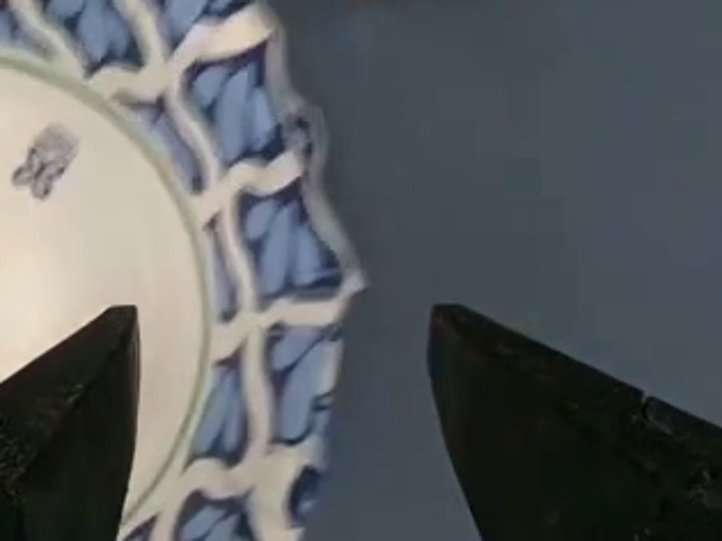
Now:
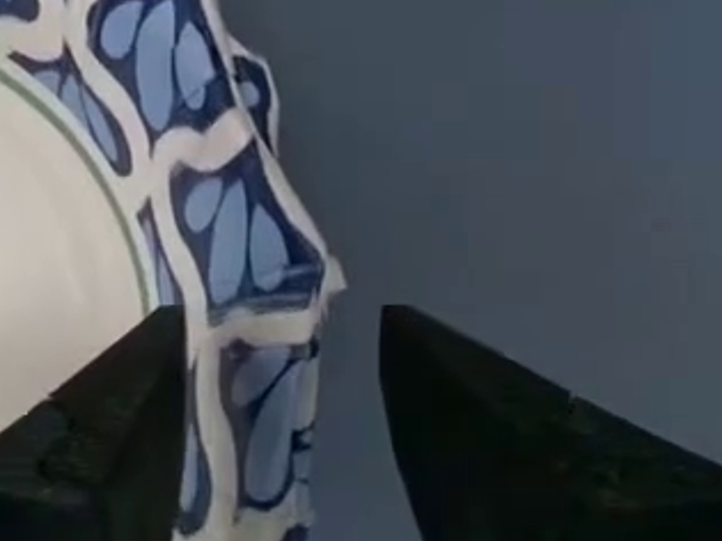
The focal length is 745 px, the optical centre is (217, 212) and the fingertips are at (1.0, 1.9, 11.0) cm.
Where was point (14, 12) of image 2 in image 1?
[123, 65]
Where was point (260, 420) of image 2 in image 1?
[291, 382]
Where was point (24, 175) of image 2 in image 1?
[116, 188]
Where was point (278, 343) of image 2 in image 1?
[307, 326]
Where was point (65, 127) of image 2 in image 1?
[151, 153]
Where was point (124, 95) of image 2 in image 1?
[204, 134]
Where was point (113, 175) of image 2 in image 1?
[186, 193]
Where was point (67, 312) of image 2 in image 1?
[143, 299]
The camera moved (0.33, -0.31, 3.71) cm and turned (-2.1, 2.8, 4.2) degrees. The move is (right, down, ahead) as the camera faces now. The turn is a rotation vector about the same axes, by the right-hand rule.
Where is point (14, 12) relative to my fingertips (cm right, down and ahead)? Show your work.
Same point in image 1: (123, 65)
Lens distortion: small
With the camera's turn undone = (123, 65) rotated by (2.1, -2.8, -4.2) degrees = (73, 44)
Disparity in x = 73 - 14 = 59 px
Pixels from centre = 73 - 217 = -144 px
Depth = (focal length * move right - pixels from centre * move ahead) / disparity = (745 * 0.33 - (-144) * 3.71) / 59 = (245.85 - (-534.24)) / 59 = 780.09 / 59 = 13.2 cm
Right of the camera = (x - centre x) * depth / focal length = (14 - 217) * 13.2 / 745 = -3.6 cm
Down from the camera = (y - centre y) * depth / focal length = (12 - 212) * 13.2 / 745 = -3.5 cm
From the fingertips = (right, down, depth) - fingertips = (-3.6, -3.5, 13.2) - (1.0, 1.9, 11.0) = (-4.6, -5.4, 2.2) cm
Would the fingertips close on that exact spot? no
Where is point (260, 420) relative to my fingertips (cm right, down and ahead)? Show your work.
Same point in image 1: (291, 382)
Lens distortion: small
With the camera's turn undone = (291, 382) rotated by (2.1, -2.8, -4.2) degrees = (265, 348)
Disparity in y = 348 - 420 = -72 px
Pixels from centre = 348 - 212 = 136 px
Depth = (focal length * move down - pixels from centre * move ahead) / disparity = (745 * (-0.31) - 136 * 3.71) / (-72) = (-230.95 - 504.56) / (-72) = -735.51 / (-72) = 10.2 cm
Right of the camera = (x - centre x) * depth / focal length = (260 - 217) * 10.2 / 745 = 0.6 cm
Down from the camera = (y - centre y) * depth / focal length = (420 - 212) * 10.2 / 745 = 2.8 cm
From the fingertips = (right, down, depth) - fingertips = (0.6, 2.8, 10.2) - (1.0, 1.9, 11.0) = (-0.4, 0.9, -0.8) cm
Would the fingertips close on that exact spot? yes
